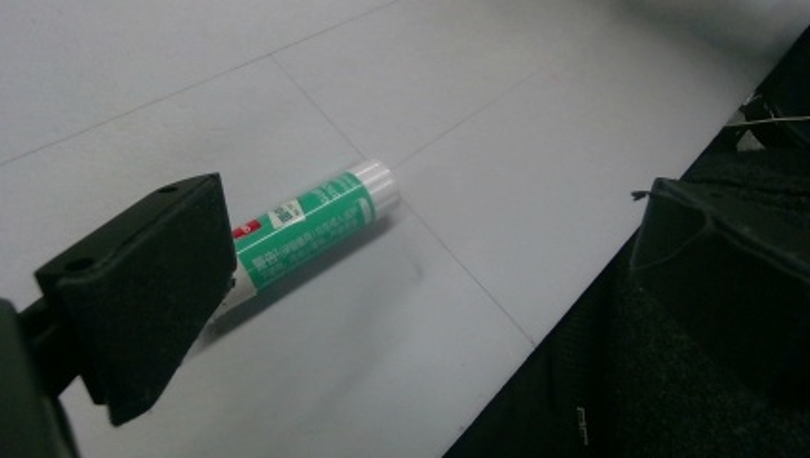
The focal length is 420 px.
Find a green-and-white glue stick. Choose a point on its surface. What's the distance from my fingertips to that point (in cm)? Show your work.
Where the fingertips would meet: pixel (423, 211), depth ≈ 10.8 cm
Green-and-white glue stick: pixel (293, 233), depth ≈ 15.6 cm
Ahead = object depth - fingertip depth = 15.6 - 10.8 = 4.8 cm
Right of the fingertips ≈ -4.7 cm
Down from the fingertips ≈ 0.6 cm
Straight-line distance = √(ahead² + right² + down²) = √(4.8² + (-4.7)² + 0.6²) = 6.7 cm
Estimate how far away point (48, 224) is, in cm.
15.9
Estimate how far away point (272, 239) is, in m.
0.153
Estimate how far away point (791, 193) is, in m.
0.237
